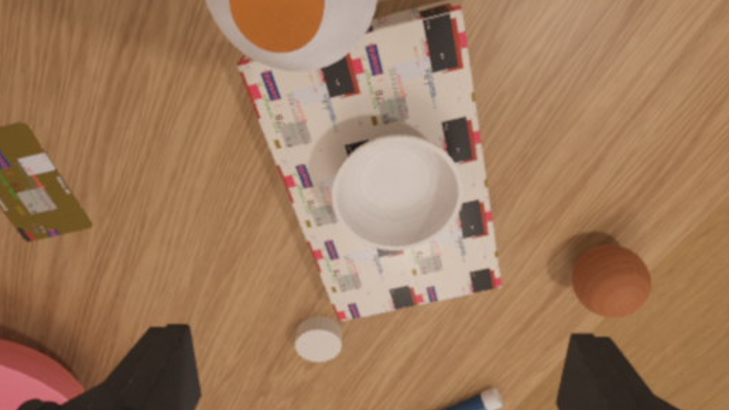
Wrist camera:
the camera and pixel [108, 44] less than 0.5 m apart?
yes
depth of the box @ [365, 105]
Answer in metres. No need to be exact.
about 0.30 m
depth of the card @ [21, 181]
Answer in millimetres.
about 356 mm
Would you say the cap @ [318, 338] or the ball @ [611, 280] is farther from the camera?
the cap
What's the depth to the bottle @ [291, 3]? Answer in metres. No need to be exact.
about 0.16 m
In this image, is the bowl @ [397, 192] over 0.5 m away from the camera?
no
